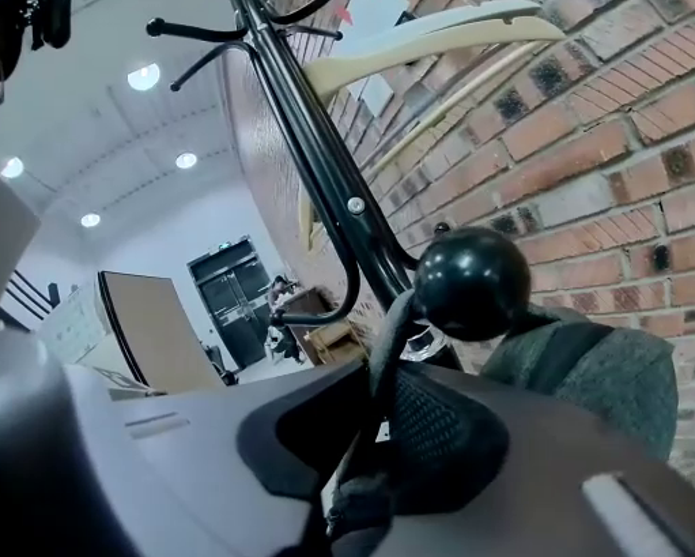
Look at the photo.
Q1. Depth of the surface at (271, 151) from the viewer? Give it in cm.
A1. 155.8 cm

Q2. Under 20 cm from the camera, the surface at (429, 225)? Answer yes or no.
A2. No

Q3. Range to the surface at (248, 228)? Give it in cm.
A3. 517.8 cm

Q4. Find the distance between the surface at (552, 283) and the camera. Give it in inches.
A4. 10.3 in

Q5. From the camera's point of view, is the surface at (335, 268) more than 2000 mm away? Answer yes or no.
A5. No

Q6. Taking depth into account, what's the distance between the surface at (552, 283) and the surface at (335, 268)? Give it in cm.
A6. 123.3 cm

